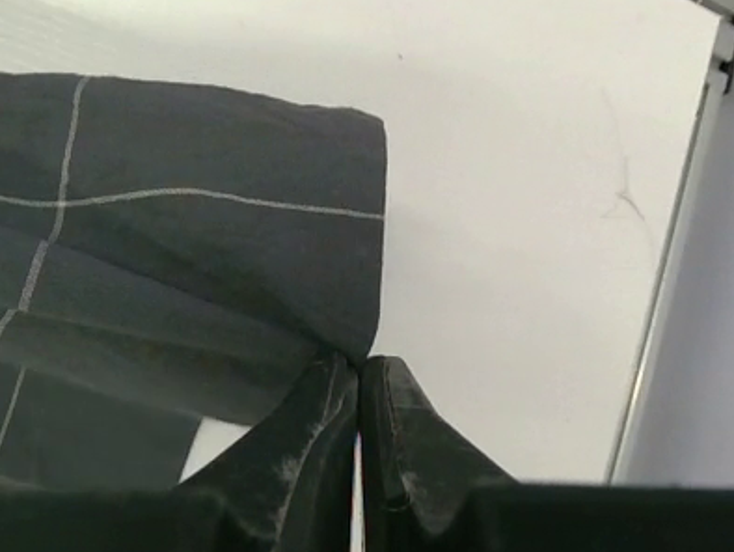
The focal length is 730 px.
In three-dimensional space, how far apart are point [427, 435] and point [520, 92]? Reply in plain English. The distance from point [427, 435] to point [520, 92] is 31.4cm.
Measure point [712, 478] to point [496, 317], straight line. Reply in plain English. Point [496, 317] lies at a distance from point [712, 478] of about 15.0cm.
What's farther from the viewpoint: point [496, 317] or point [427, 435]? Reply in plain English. From the camera's viewpoint, the farther of point [496, 317] and point [427, 435] is point [496, 317].
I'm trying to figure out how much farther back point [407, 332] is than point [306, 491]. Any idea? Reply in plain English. Relative to the camera, point [407, 332] is deeper than point [306, 491] by 28.4cm.
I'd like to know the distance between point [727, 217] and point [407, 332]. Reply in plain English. From point [727, 217] to point [407, 332] it is 21.6cm.
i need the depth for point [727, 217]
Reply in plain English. Seen from the camera, point [727, 217] lies at a depth of 43.3cm.
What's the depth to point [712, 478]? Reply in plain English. The depth of point [712, 478] is 39.4cm.
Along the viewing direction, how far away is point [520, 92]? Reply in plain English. From the viewpoint of this photo, point [520, 92] is 37.9cm away.
